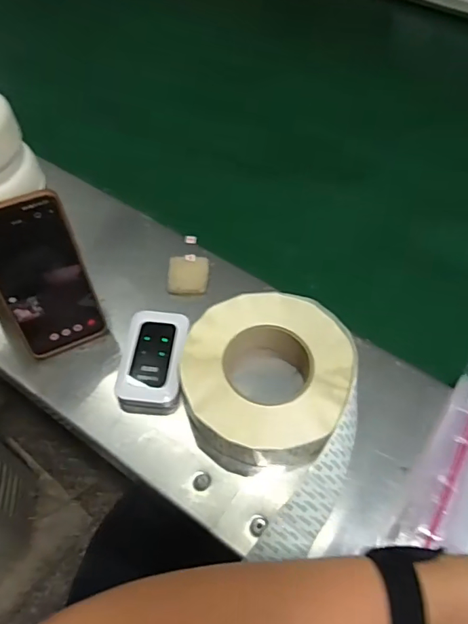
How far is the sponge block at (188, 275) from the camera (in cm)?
53.1
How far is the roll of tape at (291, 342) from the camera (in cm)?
44.5
